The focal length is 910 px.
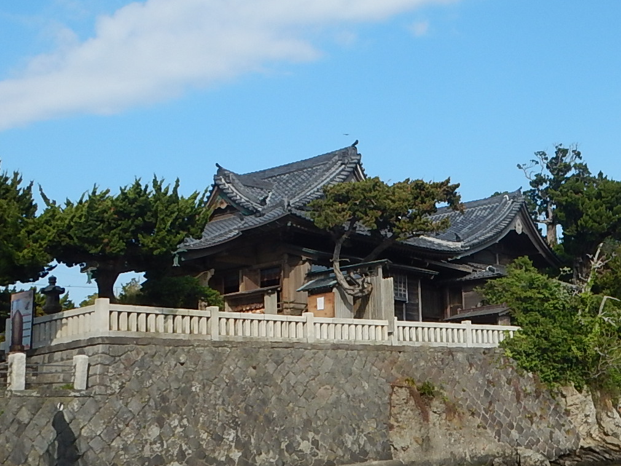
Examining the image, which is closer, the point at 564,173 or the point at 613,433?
the point at 613,433

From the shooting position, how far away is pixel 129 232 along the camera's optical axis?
25.7m

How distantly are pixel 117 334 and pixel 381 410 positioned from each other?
8.02 meters

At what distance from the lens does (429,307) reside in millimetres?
38900

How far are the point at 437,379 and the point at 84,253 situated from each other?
10.8 m

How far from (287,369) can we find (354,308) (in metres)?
6.42

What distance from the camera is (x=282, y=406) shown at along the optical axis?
78.0 ft

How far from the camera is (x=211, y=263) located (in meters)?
35.0

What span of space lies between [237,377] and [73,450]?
4.46m

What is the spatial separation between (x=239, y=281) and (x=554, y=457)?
1316cm

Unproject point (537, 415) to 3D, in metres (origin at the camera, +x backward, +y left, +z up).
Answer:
(-29.69, -7.56, -6.13)

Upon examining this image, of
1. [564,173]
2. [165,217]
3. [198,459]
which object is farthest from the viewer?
[564,173]

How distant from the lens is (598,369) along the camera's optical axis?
31.6m

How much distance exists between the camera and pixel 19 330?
23.3 metres

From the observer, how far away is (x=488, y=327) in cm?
3040

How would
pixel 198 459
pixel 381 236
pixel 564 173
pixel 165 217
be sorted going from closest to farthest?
pixel 198 459 < pixel 165 217 < pixel 381 236 < pixel 564 173

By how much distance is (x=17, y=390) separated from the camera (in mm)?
20298

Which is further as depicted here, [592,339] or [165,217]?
[592,339]

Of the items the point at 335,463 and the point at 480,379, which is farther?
the point at 480,379

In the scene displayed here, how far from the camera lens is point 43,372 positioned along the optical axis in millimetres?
22965

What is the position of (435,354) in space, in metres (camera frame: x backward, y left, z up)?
(-28.03, -3.90, -3.77)

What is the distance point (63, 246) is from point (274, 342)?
20.1 ft

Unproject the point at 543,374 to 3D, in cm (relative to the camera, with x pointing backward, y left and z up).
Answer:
(-3055, -799, -488)
